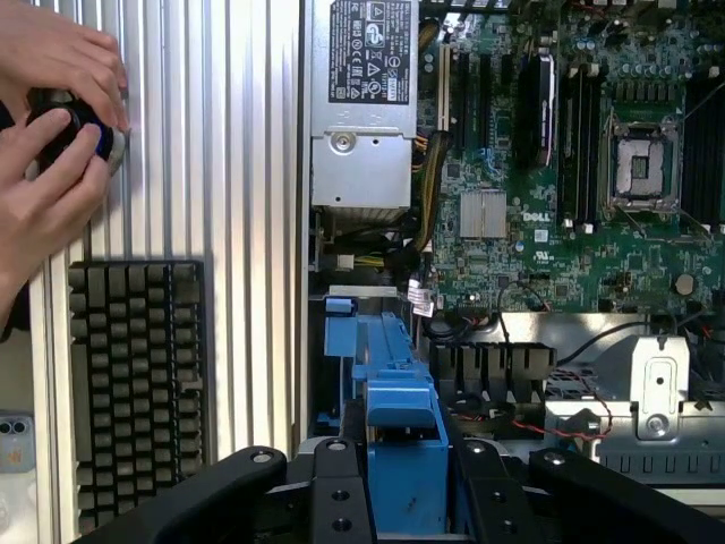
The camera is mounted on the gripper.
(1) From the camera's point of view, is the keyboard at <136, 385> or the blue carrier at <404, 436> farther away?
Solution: Given the blue carrier at <404, 436> and the keyboard at <136, 385>, the farther one from the lens is the keyboard.
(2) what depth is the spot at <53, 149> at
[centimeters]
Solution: The spot at <53, 149> is at a depth of 41 centimeters.
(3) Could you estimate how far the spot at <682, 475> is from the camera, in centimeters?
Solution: The z-distance from the camera to the spot at <682, 475> is 37 centimeters.
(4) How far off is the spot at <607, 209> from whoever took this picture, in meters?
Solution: The depth of the spot at <607, 209> is 0.43 meters.
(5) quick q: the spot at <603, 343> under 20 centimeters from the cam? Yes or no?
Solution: No
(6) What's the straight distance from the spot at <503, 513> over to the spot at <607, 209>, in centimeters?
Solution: The distance from the spot at <503, 513> to the spot at <607, 209> is 43 centimeters.
